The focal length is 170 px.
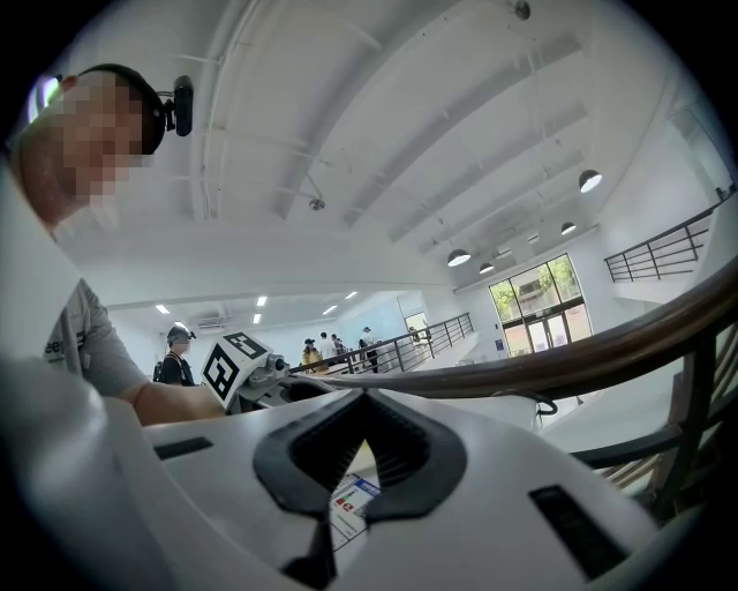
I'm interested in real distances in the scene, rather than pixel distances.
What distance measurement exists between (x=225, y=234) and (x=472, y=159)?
4557mm

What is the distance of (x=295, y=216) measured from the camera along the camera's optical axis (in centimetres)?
283.5

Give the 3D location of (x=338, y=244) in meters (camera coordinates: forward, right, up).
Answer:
(3.468, -0.625, 1.144)

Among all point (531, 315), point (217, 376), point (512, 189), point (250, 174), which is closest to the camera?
point (217, 376)

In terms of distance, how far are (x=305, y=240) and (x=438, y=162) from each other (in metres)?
2.85

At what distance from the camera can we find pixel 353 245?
370.1 centimetres

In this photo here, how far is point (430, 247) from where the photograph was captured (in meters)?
5.12

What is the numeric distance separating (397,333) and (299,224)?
3.72 meters

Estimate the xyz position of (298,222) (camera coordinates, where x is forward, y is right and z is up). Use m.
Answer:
(2.981, -1.325, 1.453)

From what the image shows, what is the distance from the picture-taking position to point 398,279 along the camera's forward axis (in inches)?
164.58

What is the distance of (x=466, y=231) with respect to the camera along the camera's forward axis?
465.3 cm

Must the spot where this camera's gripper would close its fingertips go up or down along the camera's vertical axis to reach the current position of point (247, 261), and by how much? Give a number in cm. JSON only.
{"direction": "up", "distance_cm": 63.8}

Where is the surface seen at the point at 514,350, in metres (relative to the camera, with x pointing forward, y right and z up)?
(5.363, 5.572, -1.933)

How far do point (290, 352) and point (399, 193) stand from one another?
5449 millimetres

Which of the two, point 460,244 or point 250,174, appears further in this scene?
point 460,244

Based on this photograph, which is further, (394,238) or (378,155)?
(394,238)

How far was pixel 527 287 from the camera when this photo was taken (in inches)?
193.99

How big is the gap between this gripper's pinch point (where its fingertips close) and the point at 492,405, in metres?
0.20

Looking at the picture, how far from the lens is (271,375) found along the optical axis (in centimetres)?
21.0

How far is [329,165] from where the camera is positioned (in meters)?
1.83

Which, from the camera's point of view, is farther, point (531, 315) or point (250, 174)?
point (531, 315)

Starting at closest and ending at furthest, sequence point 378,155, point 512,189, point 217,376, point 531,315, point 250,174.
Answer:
1. point 217,376
2. point 250,174
3. point 378,155
4. point 512,189
5. point 531,315

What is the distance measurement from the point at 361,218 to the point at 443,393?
3.84 metres

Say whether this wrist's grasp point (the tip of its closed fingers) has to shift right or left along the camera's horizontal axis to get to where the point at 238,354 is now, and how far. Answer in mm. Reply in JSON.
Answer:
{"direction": "left", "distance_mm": 156}

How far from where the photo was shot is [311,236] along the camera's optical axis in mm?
3158

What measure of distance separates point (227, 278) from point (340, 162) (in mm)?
2406

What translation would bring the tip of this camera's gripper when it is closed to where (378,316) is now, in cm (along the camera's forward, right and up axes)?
(512.7, 31.1, -47.0)
